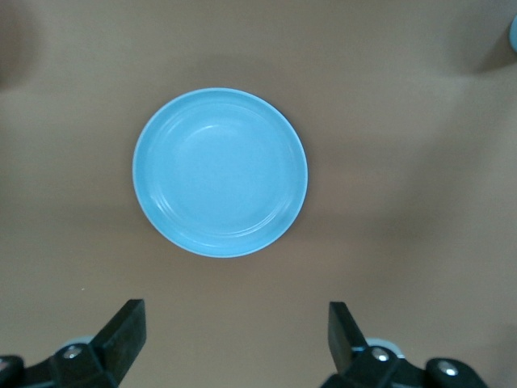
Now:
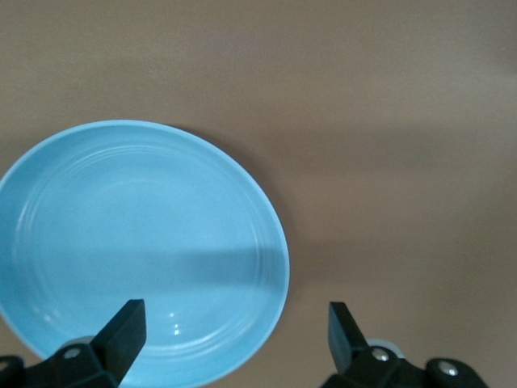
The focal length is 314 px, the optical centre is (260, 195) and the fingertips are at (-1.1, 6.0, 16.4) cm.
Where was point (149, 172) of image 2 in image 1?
[229, 121]
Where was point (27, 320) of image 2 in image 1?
[149, 205]
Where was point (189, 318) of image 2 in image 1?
[240, 216]
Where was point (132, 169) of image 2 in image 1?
[219, 118]
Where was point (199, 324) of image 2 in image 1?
[245, 219]
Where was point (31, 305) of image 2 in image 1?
[149, 195]
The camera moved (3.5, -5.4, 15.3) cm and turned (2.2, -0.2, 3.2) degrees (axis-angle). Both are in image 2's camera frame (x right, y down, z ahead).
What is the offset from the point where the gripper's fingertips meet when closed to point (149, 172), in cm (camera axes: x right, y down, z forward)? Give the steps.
In image 1: (229, 121)
Lens distortion: small
Without the rotation = (229, 121) rotated by (-2.2, 0.2, -3.2) degrees = (227, 135)
Shift in x = 227 - 149 = 78 px
Pixels from centre = 227 - 260 = -33 px
Depth = (focal length · move right - pixels from centre · move ahead) / shift = (314 · 3.5 - (-33) · 15.3) / 78 = (1099 - (-504.9)) / 78 = 1603.9 / 78 = 20.6 cm
Right of the camera = (x - centre x) · depth / focal length = (149 - 260) · 20.6 / 314 = -7.3 cm
Down from the camera = (y - centre y) · depth / focal length = (172 - 195) · 20.6 / 314 = -1.5 cm
Offset = (right, down, depth) - fingertips = (-7.3, -1.5, 20.6) - (-1.1, 6.0, 16.4) = (-6.2, -7.5, 4.2) cm
Between the fingers? no
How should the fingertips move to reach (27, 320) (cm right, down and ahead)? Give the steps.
In image 1: (149, 205)
Lens distortion: small
Without the rotation = (149, 205) rotated by (-2.2, 0.2, -3.2) degrees = (151, 223)
Shift in x = 151 - 27 = 124 px
Pixels from centre = 151 - 260 = -109 px
Depth = (focal length · move right - pixels from centre · move ahead) / shift = (314 · 3.5 - (-109) · 15.3) / 124 = (1099 - (-1667.7)) / 124 = 2766.7 / 124 = 22.3 cm
Right of the camera ≈ -16.8 cm
Down from the camera ≈ 9.0 cm
Offset = (right, down, depth) - fingertips = (-16.8, 9.0, 22.3) - (-1.1, 6.0, 16.4) = (-15.7, 3.0, 5.9) cm
Between the fingers? no
